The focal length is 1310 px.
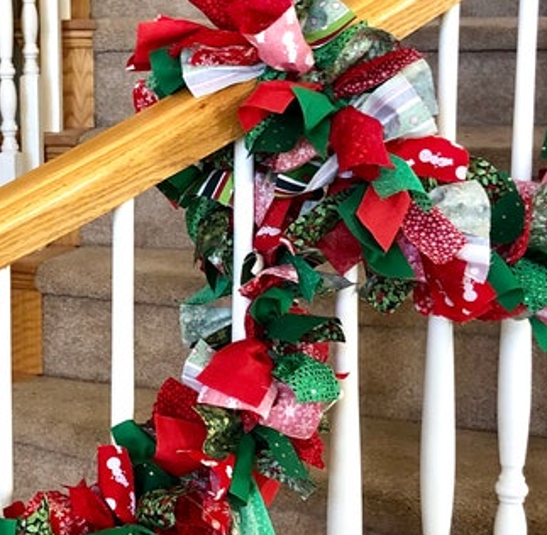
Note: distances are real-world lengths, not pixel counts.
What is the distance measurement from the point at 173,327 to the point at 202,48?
41.3 inches

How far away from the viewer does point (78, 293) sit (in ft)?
7.10

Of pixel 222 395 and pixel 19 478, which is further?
pixel 19 478

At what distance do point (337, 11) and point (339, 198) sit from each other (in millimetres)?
155

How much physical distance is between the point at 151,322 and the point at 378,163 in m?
1.10

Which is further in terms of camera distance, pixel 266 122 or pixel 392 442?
pixel 392 442

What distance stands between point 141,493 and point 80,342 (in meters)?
1.14

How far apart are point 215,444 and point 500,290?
0.33 meters

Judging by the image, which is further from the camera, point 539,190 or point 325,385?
point 539,190

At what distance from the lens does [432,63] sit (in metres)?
2.46

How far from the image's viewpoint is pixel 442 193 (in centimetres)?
111

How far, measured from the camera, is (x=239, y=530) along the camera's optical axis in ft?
3.61

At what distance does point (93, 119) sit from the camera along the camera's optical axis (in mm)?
2432

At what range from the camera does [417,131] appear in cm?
108

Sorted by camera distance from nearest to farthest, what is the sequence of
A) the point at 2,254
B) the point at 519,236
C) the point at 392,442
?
the point at 2,254, the point at 519,236, the point at 392,442

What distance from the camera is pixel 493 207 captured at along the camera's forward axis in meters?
1.24

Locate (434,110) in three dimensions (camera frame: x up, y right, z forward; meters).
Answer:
(0.13, 0.13, 1.10)

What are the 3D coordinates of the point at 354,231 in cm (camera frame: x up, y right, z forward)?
(3, 6, 107)

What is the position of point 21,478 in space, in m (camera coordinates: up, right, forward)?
(-0.33, -0.39, 2.01)

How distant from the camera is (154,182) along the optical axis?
106 cm

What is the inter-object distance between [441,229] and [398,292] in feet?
0.32

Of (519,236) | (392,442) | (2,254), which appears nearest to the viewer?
(2,254)

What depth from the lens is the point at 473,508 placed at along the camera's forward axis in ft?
5.55
